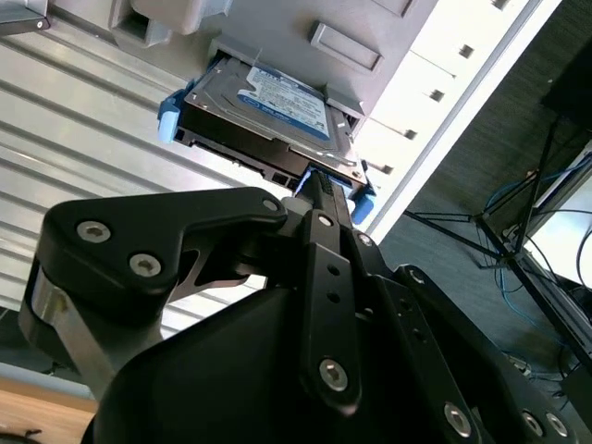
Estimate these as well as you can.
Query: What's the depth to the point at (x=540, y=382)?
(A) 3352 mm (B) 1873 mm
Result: (B) 1873 mm
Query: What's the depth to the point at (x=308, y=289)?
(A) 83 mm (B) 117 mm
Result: (A) 83 mm
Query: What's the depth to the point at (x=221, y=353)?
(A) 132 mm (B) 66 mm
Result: (B) 66 mm
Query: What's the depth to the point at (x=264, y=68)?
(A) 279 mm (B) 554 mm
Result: (A) 279 mm
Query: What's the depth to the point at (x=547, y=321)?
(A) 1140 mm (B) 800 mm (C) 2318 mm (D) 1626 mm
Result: (D) 1626 mm
